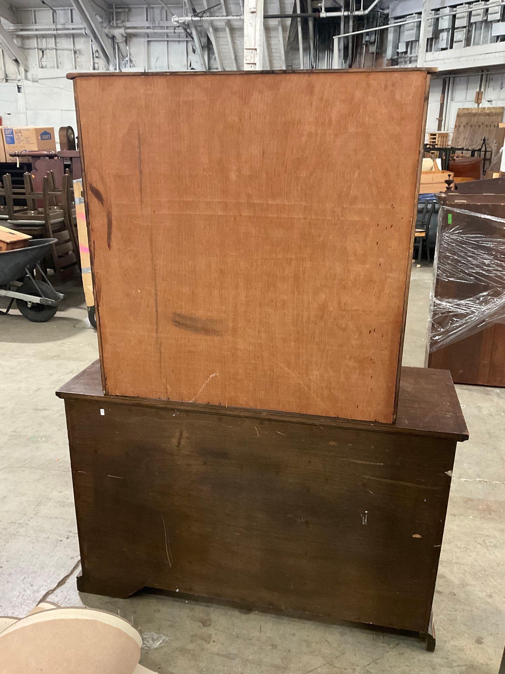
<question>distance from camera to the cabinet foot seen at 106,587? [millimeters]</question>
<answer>about 2684 mm</answer>
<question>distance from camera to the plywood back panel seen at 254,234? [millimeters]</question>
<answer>about 2119 mm</answer>
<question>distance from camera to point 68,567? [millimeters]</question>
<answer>about 2858 mm</answer>
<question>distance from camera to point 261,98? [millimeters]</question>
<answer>about 1994 mm</answer>
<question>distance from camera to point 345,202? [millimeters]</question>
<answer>about 2039 mm</answer>
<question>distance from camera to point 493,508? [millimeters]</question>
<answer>about 3251 mm</answer>
